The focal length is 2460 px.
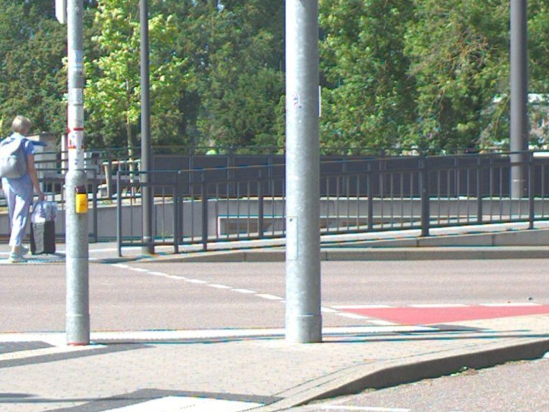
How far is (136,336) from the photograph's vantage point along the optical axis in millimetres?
17685

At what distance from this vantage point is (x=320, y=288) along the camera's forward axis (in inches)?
911

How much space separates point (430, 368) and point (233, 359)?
4.61ft

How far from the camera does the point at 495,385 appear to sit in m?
15.4

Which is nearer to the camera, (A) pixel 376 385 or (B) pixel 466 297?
(A) pixel 376 385

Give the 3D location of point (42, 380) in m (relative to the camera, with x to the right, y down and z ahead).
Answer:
(-1.43, 1.06, 15.11)

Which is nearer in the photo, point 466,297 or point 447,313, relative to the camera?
point 447,313

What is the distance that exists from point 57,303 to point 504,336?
4843 mm

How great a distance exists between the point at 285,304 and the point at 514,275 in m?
4.76

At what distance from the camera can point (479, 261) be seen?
28.2 meters

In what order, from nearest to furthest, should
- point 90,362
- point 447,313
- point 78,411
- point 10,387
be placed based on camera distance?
point 78,411 < point 10,387 < point 90,362 < point 447,313

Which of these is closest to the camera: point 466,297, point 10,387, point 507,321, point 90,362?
point 10,387

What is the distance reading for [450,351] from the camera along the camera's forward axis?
1676 cm

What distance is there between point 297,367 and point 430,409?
73.2 inches

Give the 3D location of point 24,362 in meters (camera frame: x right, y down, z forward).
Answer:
(-1.63, 1.01, 16.02)

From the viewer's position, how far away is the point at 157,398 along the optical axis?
14.2 meters

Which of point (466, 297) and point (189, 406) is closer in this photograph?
point (189, 406)

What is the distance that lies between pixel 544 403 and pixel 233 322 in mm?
5412

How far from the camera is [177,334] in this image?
1808 centimetres

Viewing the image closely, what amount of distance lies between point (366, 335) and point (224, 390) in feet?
10.5

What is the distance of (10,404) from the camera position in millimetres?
13847

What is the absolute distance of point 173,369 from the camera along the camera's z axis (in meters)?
15.6

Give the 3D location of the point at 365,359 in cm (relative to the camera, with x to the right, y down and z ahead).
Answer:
(60, 100, 1622)
